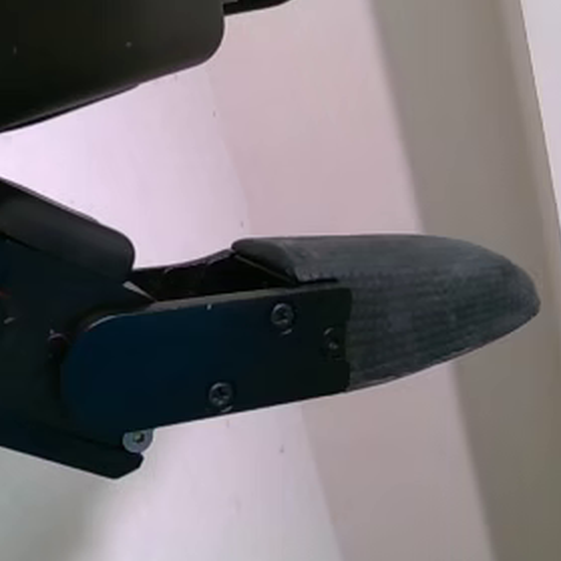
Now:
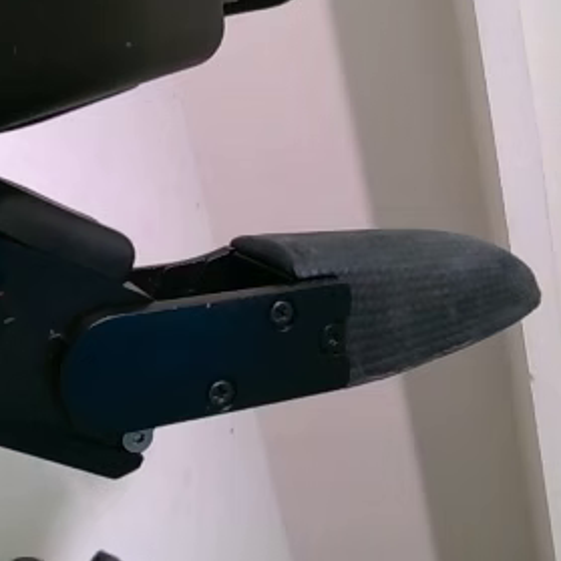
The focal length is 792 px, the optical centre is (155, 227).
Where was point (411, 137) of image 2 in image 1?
[458, 143]
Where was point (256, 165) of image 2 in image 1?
[299, 175]
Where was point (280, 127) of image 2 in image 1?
[323, 136]
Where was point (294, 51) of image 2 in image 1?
[335, 59]
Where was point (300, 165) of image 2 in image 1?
[344, 174]
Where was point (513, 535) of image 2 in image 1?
out of view
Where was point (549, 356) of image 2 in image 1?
out of view
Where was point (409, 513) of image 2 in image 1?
[465, 522]
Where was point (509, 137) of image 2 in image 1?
out of view
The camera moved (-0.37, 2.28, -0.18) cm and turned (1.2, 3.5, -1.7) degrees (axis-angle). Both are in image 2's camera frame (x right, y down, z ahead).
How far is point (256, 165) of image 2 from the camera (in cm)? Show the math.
Match in image 1: (299, 175)
Lens distortion: small
Without the rotation = (299, 175) rotated by (-1.2, -3.5, 1.7) degrees = (251, 196)
Shift in y = 196 - 165 = 31 px
Pixels from centre = 196 - 227 = -31 px
Depth = (focal length * move down - pixels from centre * move ahead) / shift = (792 * 2.28 - (-31) * (-0.18)) / 31 = (1805.76 - 5.58) / 31 = 1800.18 / 31 = 58.1 cm
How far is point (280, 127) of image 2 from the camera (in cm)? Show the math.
Match in image 1: (323, 136)
Lens distortion: small
Without the rotation = (323, 136) rotated by (-1.2, -3.5, 1.7) degrees = (275, 158)
Shift in y = 158 - 127 = 31 px
Pixels from centre = 158 - 227 = -69 px
Depth = (focal length * move down - pixels from centre * move ahead) / shift = (792 * 2.28 - (-69) * (-0.18)) / 31 = (1805.76 - 12.42) / 31 = 1793.34 / 31 = 57.8 cm
